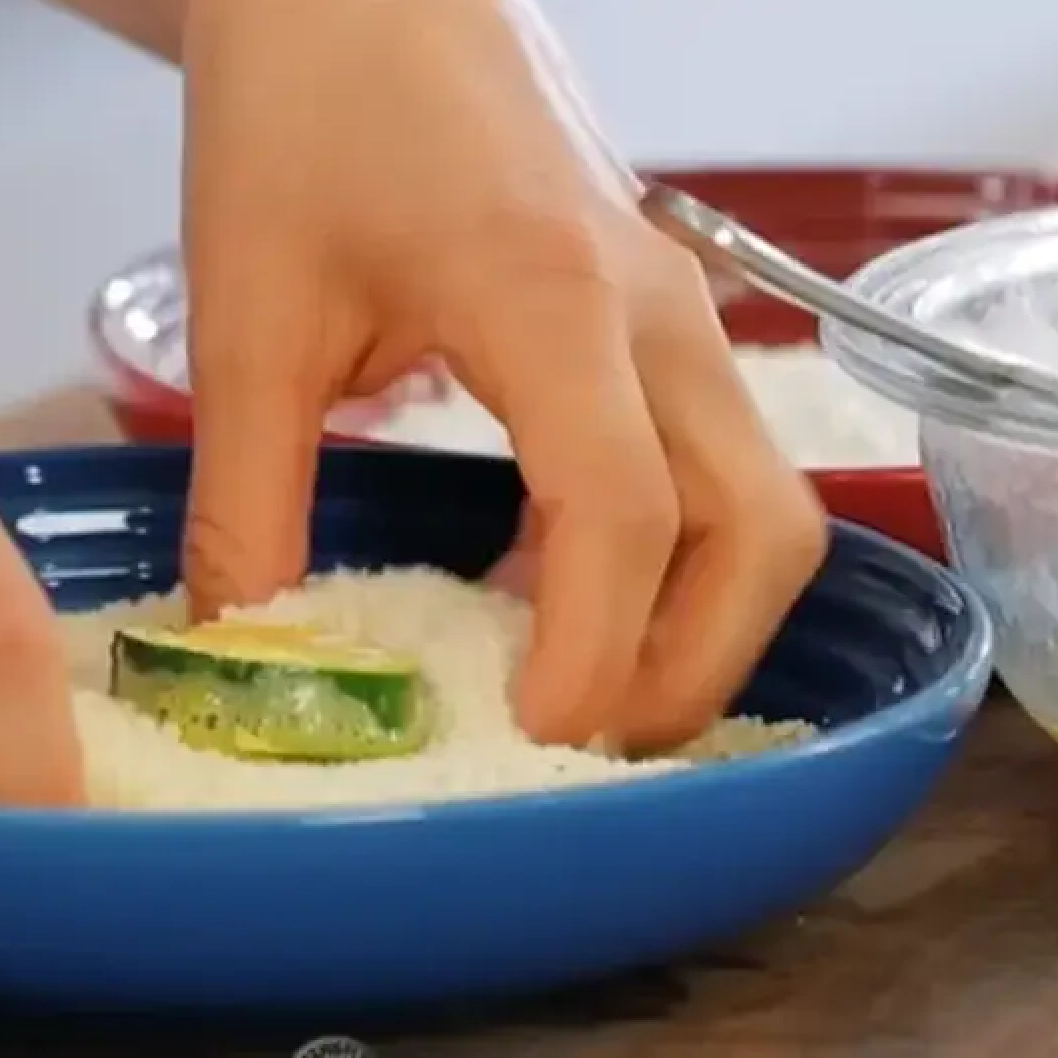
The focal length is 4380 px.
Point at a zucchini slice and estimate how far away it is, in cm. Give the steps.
Position in the image: (277, 694)
Endpoints: (117, 668), (429, 714)
Span in pixels = sqrt((429 - 117)^2 + (714 - 668)^2) = 315 px
Real span ≈ 5.1 cm
Distance from the camera = focal length * real span / span in pixels = 4380 * 5.1 / 315 = 70.9 cm
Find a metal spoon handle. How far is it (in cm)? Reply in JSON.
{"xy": [860, 311], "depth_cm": 75.1}
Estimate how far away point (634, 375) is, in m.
0.740
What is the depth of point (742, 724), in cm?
74.8
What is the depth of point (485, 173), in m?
0.755
